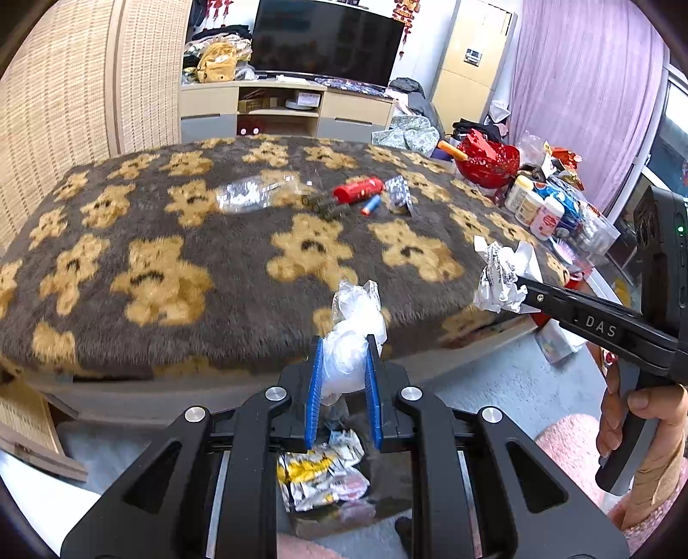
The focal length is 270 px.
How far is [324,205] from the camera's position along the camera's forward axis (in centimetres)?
35.8

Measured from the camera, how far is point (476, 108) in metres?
1.569

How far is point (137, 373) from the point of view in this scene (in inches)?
7.35

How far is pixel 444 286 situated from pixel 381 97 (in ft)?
5.311

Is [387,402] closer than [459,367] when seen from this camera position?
Yes

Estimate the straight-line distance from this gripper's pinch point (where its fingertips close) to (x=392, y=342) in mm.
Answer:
180

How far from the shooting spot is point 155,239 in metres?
0.260

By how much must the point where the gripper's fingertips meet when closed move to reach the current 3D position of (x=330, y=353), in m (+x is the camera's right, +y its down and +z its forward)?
(-0.006, -0.002, -0.020)

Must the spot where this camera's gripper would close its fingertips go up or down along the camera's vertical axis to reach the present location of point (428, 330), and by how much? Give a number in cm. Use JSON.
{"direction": "down", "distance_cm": 3.0}

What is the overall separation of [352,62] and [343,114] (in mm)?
547

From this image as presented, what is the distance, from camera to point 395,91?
164.2 cm

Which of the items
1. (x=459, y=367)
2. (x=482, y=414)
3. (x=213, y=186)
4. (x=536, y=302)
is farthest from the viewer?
(x=459, y=367)

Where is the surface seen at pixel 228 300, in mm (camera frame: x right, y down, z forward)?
(-108, 22, 229)

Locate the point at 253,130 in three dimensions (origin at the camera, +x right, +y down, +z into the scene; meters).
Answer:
(-0.583, -0.939, 1.440)

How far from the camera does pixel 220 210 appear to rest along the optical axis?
32.2 centimetres

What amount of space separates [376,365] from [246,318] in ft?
0.529

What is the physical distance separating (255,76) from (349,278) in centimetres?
165.1

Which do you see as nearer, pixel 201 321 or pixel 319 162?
pixel 201 321

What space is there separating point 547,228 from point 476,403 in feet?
1.633

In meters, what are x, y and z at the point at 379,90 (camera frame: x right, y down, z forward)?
(0.256, -1.366, 1.586)

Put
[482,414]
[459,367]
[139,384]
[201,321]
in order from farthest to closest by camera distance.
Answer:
[459,367], [139,384], [201,321], [482,414]

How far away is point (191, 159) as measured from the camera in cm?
42.6

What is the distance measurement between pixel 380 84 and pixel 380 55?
0.831 feet

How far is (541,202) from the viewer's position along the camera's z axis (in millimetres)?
508

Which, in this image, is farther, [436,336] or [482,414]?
[436,336]

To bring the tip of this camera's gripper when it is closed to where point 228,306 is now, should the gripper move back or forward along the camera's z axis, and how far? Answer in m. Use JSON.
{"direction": "forward", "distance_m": 0.094}

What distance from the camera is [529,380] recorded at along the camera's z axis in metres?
0.684
